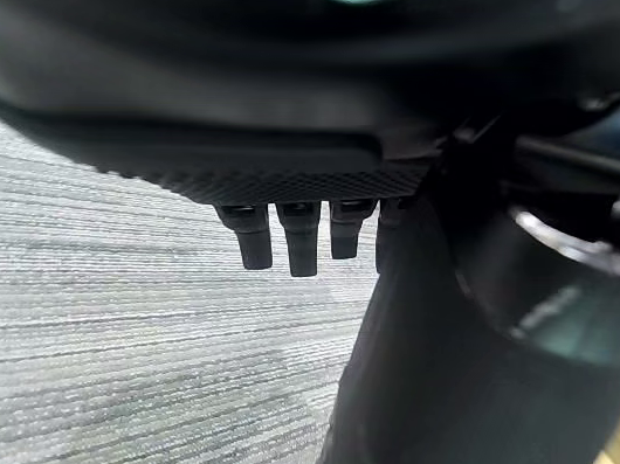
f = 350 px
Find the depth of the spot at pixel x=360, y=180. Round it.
~8 cm
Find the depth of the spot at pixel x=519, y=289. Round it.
~6 cm
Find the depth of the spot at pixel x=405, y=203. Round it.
~9 cm
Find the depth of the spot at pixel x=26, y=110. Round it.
~6 cm
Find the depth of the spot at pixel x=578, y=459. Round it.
~6 cm
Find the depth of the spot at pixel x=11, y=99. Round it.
~6 cm
